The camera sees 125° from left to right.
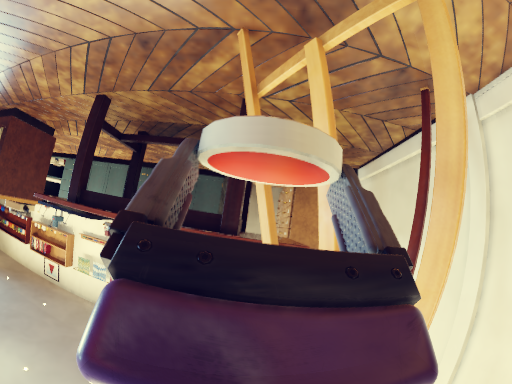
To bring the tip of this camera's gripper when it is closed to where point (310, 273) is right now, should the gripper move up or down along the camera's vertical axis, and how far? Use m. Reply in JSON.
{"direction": "down", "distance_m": 0.038}

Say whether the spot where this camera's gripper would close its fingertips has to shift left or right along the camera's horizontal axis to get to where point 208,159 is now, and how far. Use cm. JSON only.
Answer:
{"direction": "left", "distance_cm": 3.5}

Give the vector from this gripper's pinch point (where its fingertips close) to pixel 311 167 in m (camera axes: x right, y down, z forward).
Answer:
(0.022, 0.003, -0.033)

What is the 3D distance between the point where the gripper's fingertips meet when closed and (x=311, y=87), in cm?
33.1

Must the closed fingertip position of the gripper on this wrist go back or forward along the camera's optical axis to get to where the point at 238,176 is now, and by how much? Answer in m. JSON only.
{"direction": "forward", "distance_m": 0.021}

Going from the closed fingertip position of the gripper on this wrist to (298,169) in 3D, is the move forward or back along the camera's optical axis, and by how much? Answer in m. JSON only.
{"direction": "back", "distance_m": 0.024}

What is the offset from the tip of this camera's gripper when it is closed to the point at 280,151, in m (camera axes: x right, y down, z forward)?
(0.003, -0.003, -0.049)

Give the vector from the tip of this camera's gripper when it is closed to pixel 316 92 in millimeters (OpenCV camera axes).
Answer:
(105, -169, 246)

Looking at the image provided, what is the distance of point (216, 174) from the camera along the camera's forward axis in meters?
3.121

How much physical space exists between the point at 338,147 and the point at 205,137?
0.235 feet

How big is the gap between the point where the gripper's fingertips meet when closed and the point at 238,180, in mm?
964

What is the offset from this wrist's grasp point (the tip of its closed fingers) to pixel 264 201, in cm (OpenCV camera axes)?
(1.3, 3.8, 40.3)

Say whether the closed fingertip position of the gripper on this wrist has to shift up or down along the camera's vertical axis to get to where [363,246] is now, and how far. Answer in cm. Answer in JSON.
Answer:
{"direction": "down", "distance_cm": 4.1}

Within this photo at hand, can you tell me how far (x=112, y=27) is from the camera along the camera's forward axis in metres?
0.643

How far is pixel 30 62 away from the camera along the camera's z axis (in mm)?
745

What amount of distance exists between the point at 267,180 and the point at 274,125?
0.073 meters

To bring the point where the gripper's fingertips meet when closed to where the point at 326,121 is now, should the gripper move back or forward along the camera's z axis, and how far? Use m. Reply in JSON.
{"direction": "forward", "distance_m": 0.228}

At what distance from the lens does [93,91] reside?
1160mm

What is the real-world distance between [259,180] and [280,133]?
0.077 meters

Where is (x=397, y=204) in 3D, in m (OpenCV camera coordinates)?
(0.918, 0.081, 1.329)
